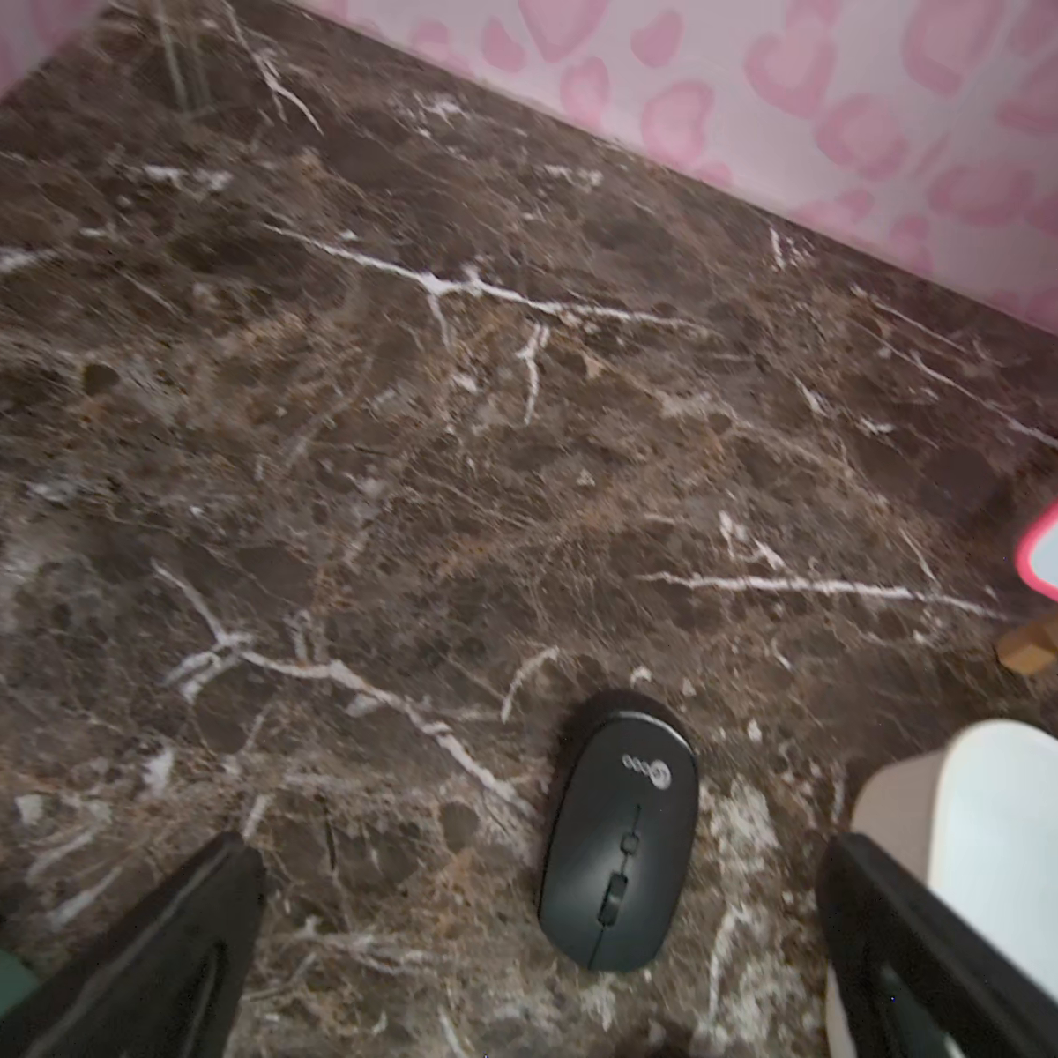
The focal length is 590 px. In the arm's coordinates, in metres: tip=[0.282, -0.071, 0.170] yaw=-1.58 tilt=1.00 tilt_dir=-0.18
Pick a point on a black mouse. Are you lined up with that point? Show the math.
Black mouse: pixel (616, 842)
Going straight down, the gripper lands at: (435, 874)
Gap right in the image ~ 0.064 m
Gap up in the image ~ 0.010 m
Image right, in the arm's axes = (cos(yaw), sin(yaw)) = (cos(-1.58), sin(-1.58)) = (-0.009, -1.000)
Image up, in the arm's axes = (-sin(yaw), cos(yaw)) = (1.000, -0.009)
Move = gap right * image right + gap up * image up = 0.064 * (-0.009, -1.000) + 0.010 * (1.000, -0.009) = (0.009, -0.064) m
Target = tip + move = (0.282, -0.071) + (0.009, -0.064) = (0.291, -0.135) m
Length of the move = sqrt(0.009**2 + (-0.064)**2) = 0.065 m
Lined up (within 0.02 m)? 0.065 >= 0.02, so no
